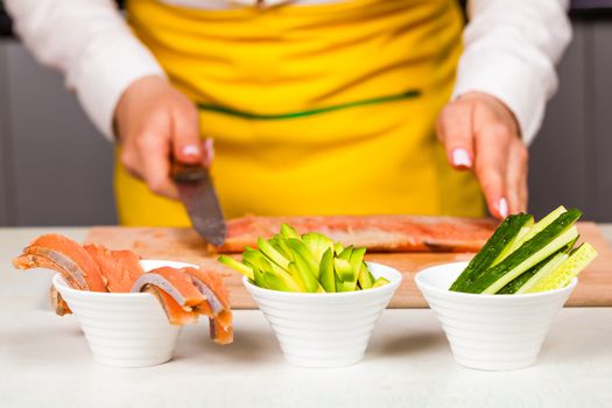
The cucumber stick @ <528, 254> appears at a camera distance of 4.0ft.
A gripper closing on the knife needs an opening of about 0.1ft.
As for the white ceramic bowl @ <490, 319> and the salmon fillet @ <370, 231>, the farther away is the salmon fillet.
End to end, the cucumber stick @ <528, 254> spans about 0.3ft.
